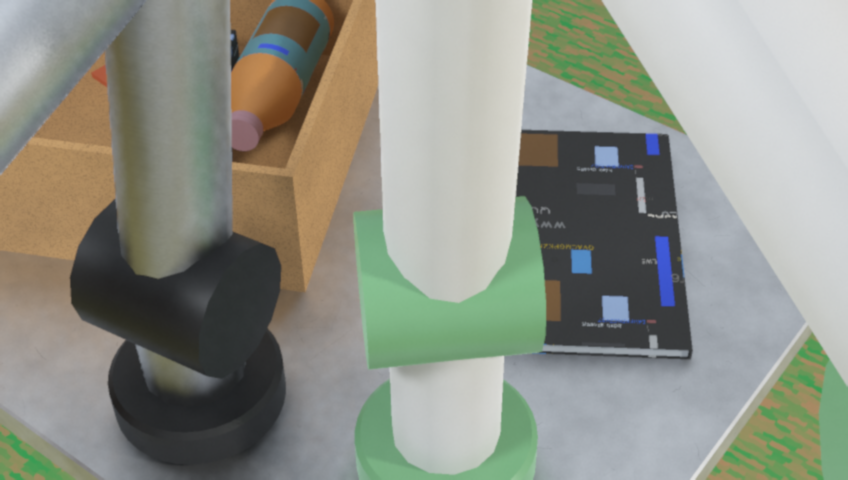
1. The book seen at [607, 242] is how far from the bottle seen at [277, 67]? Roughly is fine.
30 cm.
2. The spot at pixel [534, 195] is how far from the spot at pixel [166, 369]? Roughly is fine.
35 cm.
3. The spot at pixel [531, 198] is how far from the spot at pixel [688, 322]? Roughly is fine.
17 cm.
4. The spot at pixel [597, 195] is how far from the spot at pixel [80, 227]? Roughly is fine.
41 cm.
